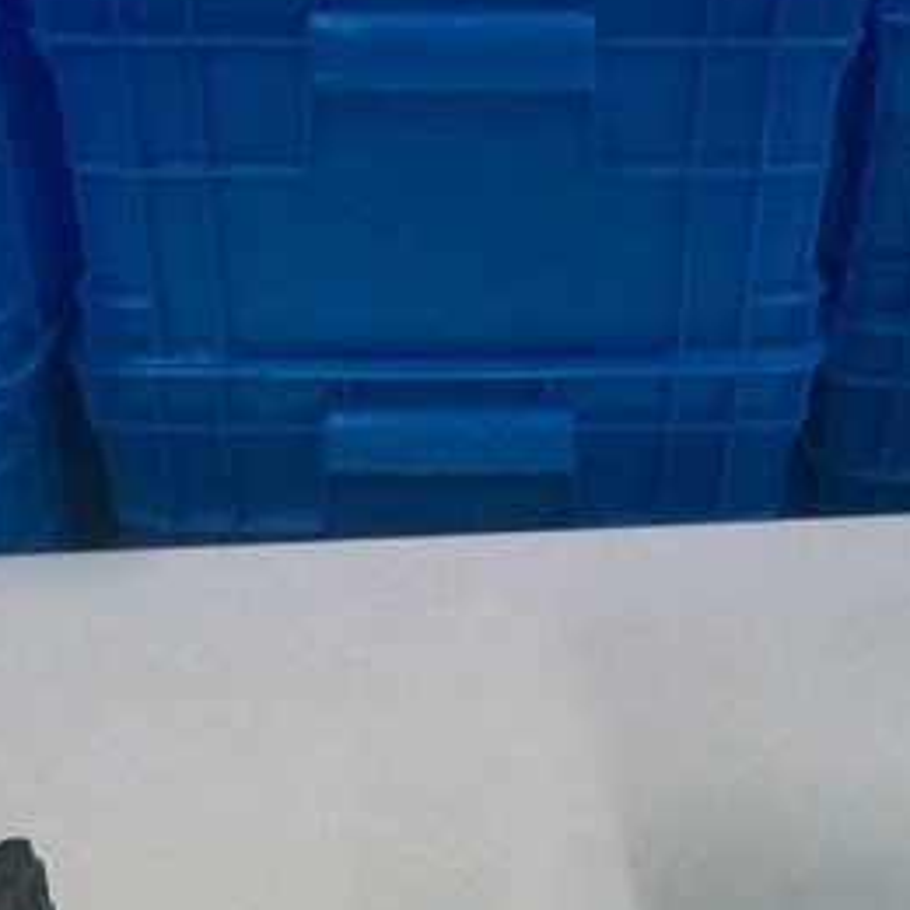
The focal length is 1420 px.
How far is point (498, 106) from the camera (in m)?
0.521
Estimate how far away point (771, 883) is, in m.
0.395
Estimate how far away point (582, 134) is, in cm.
52.9
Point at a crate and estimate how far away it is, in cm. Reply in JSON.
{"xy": [540, 138], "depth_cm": 52.9}
